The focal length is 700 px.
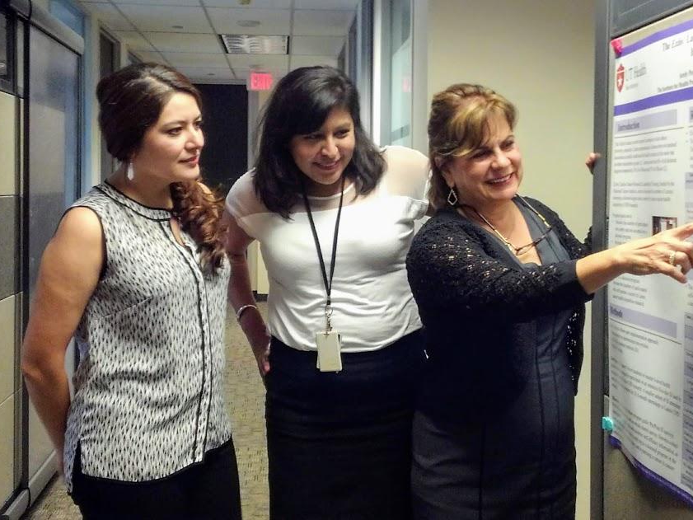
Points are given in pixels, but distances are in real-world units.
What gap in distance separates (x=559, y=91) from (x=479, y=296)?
1.51 meters

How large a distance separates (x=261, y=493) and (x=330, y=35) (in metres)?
4.62

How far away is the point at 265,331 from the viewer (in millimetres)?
1887

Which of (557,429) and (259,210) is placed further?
(259,210)

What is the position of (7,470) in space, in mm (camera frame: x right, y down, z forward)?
(-1274, 793, 2638)

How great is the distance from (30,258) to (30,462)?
829mm

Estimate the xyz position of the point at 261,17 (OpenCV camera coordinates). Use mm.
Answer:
(-697, -1989, 5770)

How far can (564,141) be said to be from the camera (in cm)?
240

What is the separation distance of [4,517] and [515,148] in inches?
91.5

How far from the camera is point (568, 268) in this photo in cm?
103

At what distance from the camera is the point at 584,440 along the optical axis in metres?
2.47

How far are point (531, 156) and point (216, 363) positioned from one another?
1.43 m

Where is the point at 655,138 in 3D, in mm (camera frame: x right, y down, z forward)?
(446, -175, 1018)

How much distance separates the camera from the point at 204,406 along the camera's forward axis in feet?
4.55

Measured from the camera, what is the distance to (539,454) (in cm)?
125

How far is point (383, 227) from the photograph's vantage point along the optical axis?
1579mm

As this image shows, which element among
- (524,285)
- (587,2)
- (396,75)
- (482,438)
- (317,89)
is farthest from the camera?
(396,75)

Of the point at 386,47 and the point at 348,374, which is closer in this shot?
the point at 348,374

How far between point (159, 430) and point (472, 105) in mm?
824

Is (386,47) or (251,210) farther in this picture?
(386,47)

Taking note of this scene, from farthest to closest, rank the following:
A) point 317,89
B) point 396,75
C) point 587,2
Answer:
point 396,75, point 587,2, point 317,89

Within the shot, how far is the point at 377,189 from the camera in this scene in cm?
164

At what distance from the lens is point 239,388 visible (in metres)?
4.61
